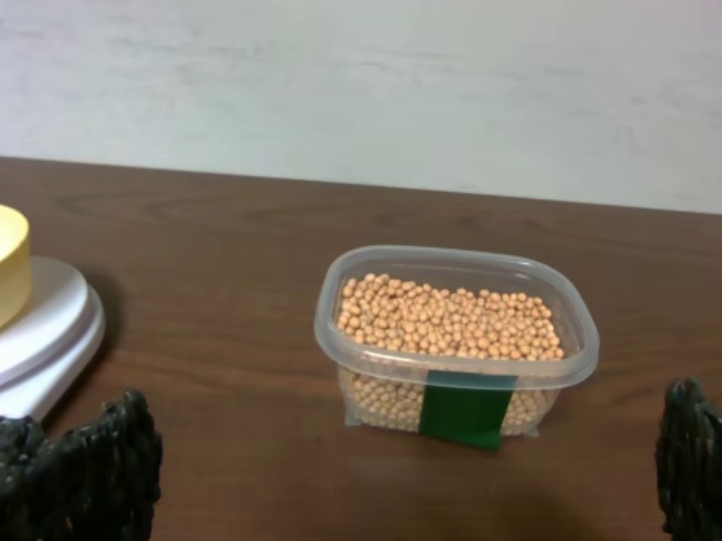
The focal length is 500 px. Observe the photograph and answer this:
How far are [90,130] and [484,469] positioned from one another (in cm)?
55.8

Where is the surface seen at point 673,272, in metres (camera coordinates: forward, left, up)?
(0.486, -0.319, -0.002)

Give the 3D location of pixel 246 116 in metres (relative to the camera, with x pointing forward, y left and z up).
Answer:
(0.572, 0.127, 0.173)

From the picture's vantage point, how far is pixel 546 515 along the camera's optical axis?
26.1 centimetres

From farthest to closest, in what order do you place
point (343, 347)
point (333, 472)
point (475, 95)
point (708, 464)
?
point (475, 95) > point (333, 472) > point (343, 347) > point (708, 464)

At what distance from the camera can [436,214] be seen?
56.0 centimetres

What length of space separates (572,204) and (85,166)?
586mm

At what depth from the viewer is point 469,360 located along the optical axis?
0.250 meters

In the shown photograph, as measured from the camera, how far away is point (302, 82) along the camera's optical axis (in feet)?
1.800

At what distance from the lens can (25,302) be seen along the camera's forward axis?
12.60 inches

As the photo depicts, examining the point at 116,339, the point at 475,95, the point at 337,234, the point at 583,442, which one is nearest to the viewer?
the point at 583,442

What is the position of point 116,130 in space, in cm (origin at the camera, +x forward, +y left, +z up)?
(58.8, 27.6, 15.9)

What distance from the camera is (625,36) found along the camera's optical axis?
506mm

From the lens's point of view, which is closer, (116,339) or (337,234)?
(116,339)

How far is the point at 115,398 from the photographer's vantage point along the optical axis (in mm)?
321

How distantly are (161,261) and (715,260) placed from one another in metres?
0.562

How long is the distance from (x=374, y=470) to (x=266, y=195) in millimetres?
373

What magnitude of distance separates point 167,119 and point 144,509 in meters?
0.556

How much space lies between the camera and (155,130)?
586mm

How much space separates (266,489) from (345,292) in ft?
0.391

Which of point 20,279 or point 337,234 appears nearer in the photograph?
point 20,279

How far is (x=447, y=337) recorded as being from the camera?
297mm
